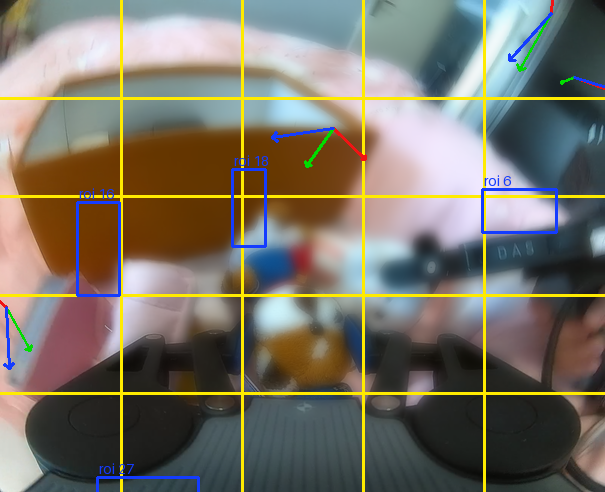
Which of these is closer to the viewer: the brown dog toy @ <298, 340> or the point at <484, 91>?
The nearer one is the brown dog toy @ <298, 340>.

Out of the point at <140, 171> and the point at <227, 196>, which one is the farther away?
The point at <227, 196> is further.

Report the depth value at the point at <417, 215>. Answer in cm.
Approximately 29.4 centimeters.

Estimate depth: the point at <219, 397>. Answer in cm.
About 6.0 centimeters.

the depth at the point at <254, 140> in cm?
Close to 17.2 centimeters.

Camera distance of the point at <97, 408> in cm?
That's 4.5 centimeters.

